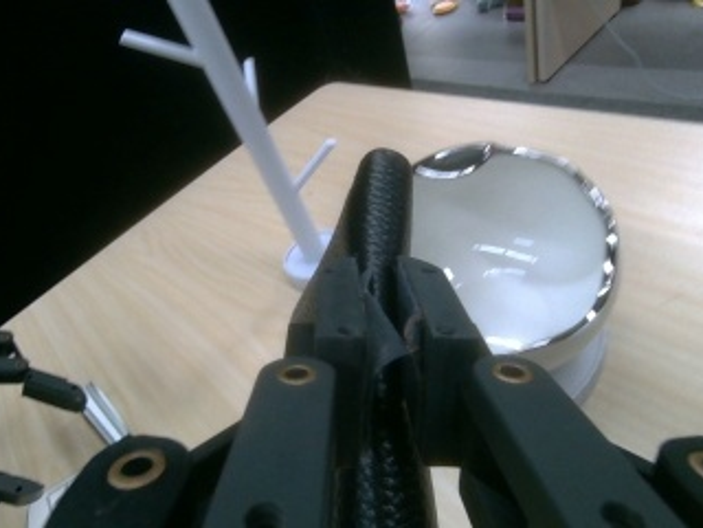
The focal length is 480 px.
For point column 18, row 421 and point column 337, row 130, which is farther from the camera? Point column 337, row 130
Tell me: point column 458, row 139 or point column 124, row 355, which is nearer the camera? Point column 124, row 355
Work out how far point column 642, row 84 is from point column 183, row 80. Measure in meters. About 1.497 m
